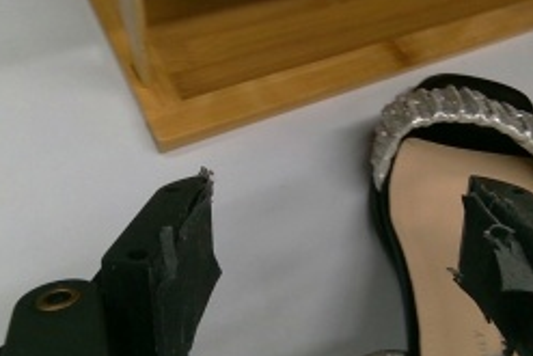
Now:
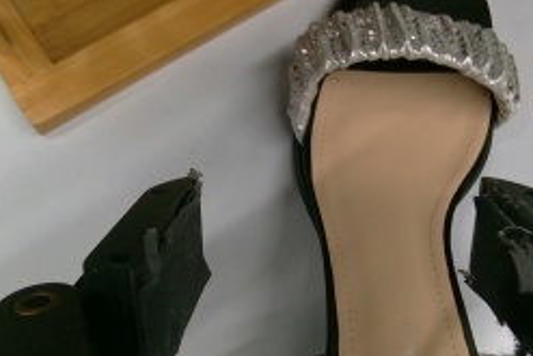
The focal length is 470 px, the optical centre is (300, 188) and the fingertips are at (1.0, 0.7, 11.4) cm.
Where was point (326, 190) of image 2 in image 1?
[403, 227]
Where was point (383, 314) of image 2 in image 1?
[456, 326]
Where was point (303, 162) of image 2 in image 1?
[380, 205]
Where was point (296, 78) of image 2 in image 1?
[385, 131]
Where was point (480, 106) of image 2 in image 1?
[531, 183]
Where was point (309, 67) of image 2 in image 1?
[398, 123]
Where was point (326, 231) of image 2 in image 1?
[406, 255]
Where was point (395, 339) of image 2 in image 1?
[472, 344]
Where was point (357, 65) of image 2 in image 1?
[435, 129]
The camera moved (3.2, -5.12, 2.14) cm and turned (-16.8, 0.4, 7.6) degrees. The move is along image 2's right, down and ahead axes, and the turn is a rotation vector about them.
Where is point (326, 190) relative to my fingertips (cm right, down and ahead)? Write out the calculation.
In image 1: (403, 227)
Lens distortion: small
Without the rotation = (403, 227) rotated by (16.8, -0.4, -7.6) degrees = (397, 74)
Parallax in y = 74 − 190 = -116 px
Pixels from centre = 74 − 188 = -114 px
Depth = (focal length × move down − pixels from centre × move ahead) / parallax = (470 × (-5.12) − (-114) × 2.14) / (-116) = (-2406.4 − (-243.96)) / (-116) = -2162.44 / (-116) = 18.6 cm
Right of the camera = (x − centre x) × depth / focal length = (326 − 300) × 18.6 / 470 = 1.0 cm
Down from the camera = (y − centre y) × depth / focal length = (190 − 188) × 18.6 / 470 = 0.1 cm
Offset = (right, down, depth) − fingertips = (1.0, 0.1, 18.6) − (1.0, 0.7, 11.4) = (0.0, -0.6, 7.2) cm
Is that point where the fingertips would close? no
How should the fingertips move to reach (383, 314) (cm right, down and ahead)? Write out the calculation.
In image 1: (456, 326)
Lens distortion: small
Without the rotation = (456, 326) rotated by (16.8, -0.4, -7.6) degrees = (454, 164)
Parallax in y = 164 − 314 = -150 px
Pixels from centre = 164 − 188 = -24 px
Depth = (focal length × move down − pixels from centre × move ahead) / parallax = (470 × (-5.12) − (-24) × 2.14) / (-150) = (-2406.4 − (-51.36)) / (-150) = -2355.04 / (-150) = 15.7 cm
Right of the camera = (x − centre x) × depth / focal length = (383 − 300) × 15.7 / 470 = 2.8 cm
Down from the camera = (y − centre y) × depth / focal length = (314 − 188) × 15.7 / 470 = 4.2 cm
Offset = (right, down, depth) − fingertips = (2.8, 4.2, 15.7) − (1.0, 0.7, 11.4) = (1.8, 3.5, 4.3) cm
Is that point where the fingertips would close? no
